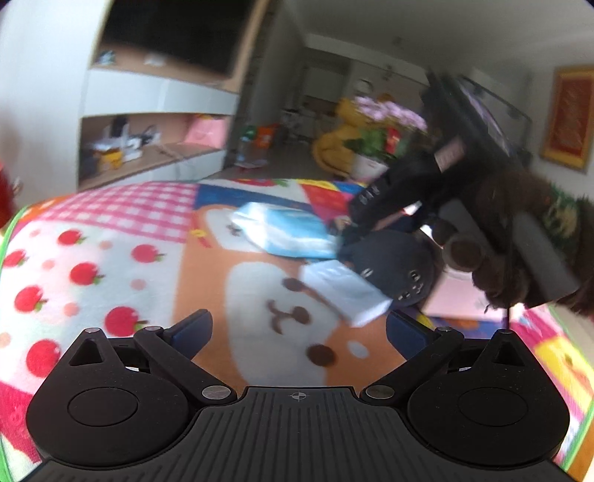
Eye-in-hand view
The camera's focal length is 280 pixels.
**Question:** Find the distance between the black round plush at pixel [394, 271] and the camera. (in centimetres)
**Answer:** About 25 cm

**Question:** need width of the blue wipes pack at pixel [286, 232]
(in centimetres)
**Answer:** About 5 cm

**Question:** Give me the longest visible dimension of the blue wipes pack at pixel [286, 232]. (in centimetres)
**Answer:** About 12 cm

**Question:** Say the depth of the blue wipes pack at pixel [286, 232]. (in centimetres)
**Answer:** About 28 cm

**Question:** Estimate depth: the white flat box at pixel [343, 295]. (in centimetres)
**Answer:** About 24 cm

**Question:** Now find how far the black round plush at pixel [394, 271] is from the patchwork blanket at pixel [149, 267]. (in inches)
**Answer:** About 9 in

